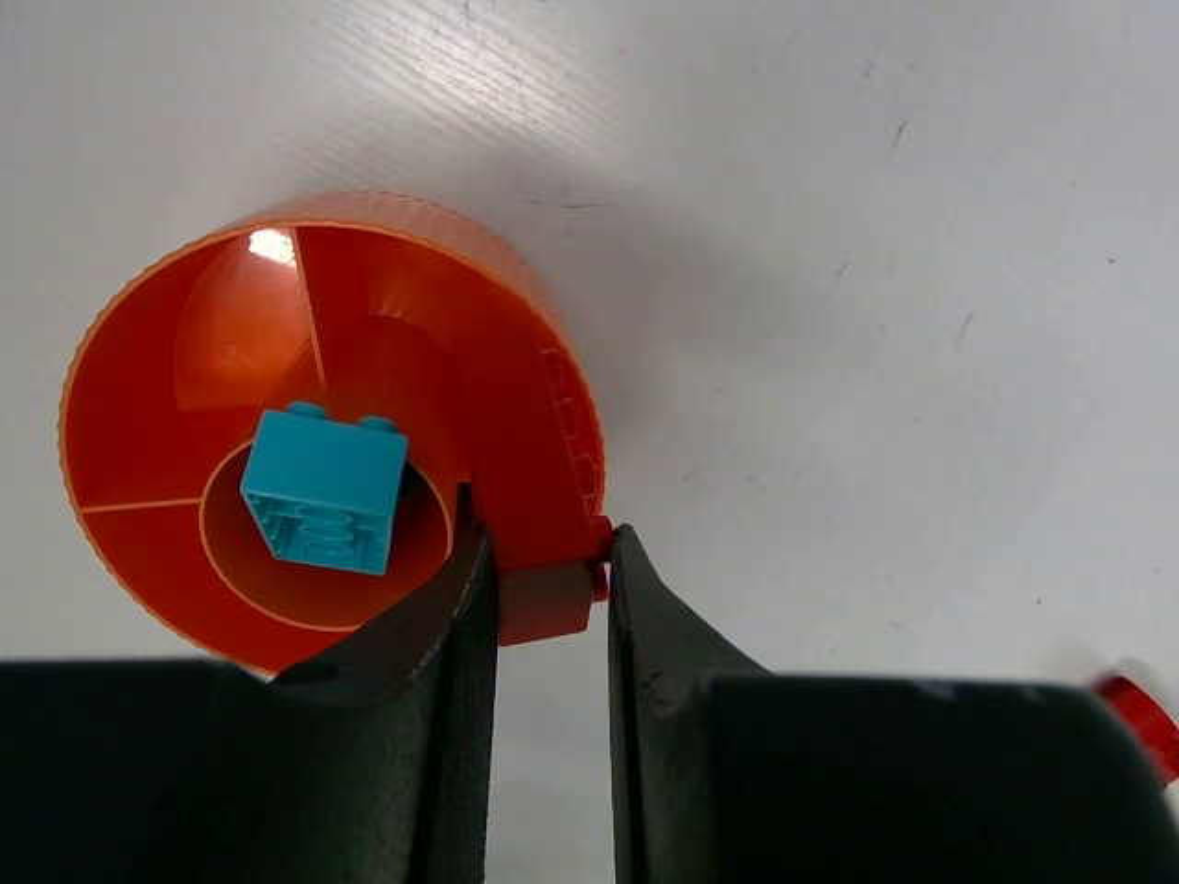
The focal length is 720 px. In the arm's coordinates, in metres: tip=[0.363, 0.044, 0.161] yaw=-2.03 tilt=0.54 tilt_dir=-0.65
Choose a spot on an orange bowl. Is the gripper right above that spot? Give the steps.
Orange bowl: at (536, 367)
Where the gripper would land: (558, 532)
Error right in the image ≈ -0.003 m
Error up in the image ≈ 0.029 m
Image right, in the arm's axes = (cos(yaw), sin(yaw)) = (cos(-2.03), sin(-2.03)) = (-0.443, -0.896)
Image up, in the arm's axes = (-sin(yaw), cos(yaw)) = (0.896, -0.443)
Move = error right × image right + error up × image up = -0.003 × (-0.443, -0.896) + 0.029 × (0.896, -0.443) = (0.027, -0.010) m
Goal = tip + move = (0.363, 0.044) + (0.027, -0.010) = (0.390, 0.034) m
Length of the move = √(0.027² + (-0.010)²) = 0.029 m
Lined up (within 0.02 m)? 0.029 ≥ 0.02, so no
